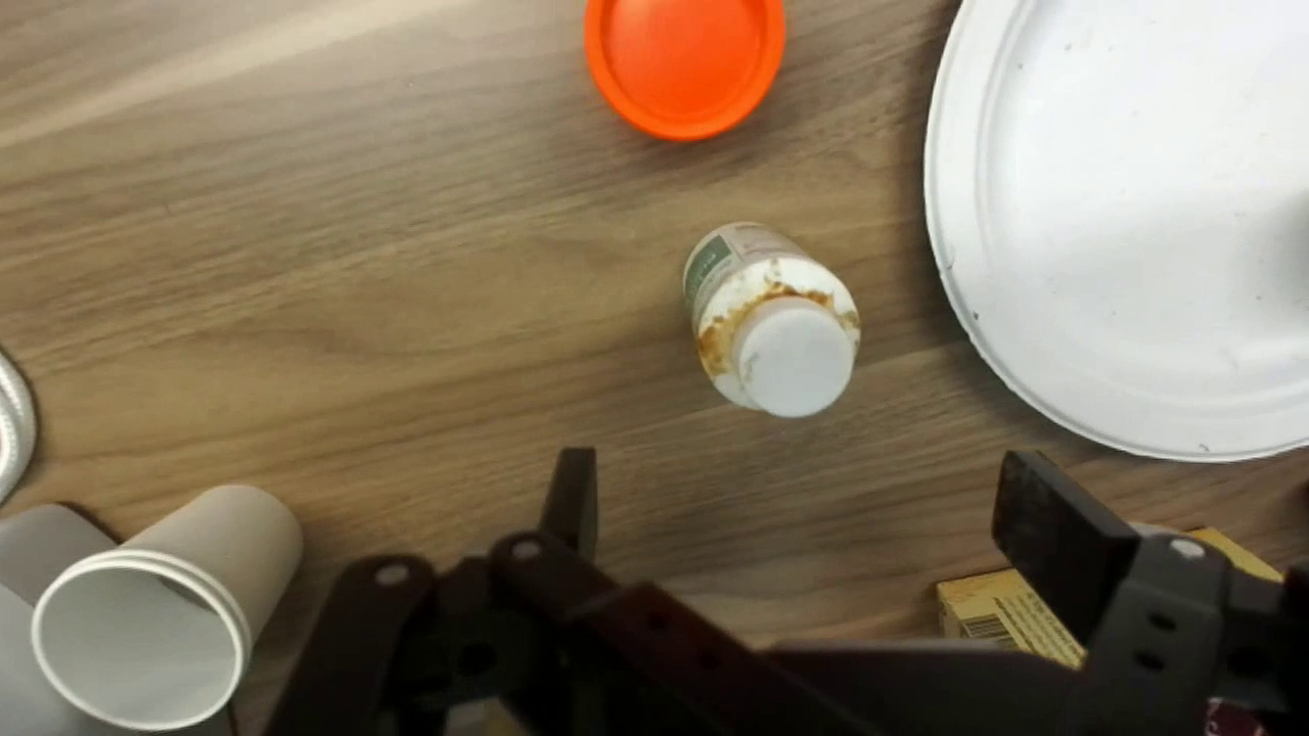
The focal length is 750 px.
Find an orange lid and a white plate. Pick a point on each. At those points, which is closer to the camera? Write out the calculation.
Orange lid: pixel (683, 54), depth ≈ 19.2 cm
White plate: pixel (1116, 175), depth ≈ 25.3 cm
Depths: 19.2 < 25.3
Closer to the camera: orange lid
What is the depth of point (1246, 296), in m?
0.267
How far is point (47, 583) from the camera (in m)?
0.252
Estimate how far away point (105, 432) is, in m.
0.276
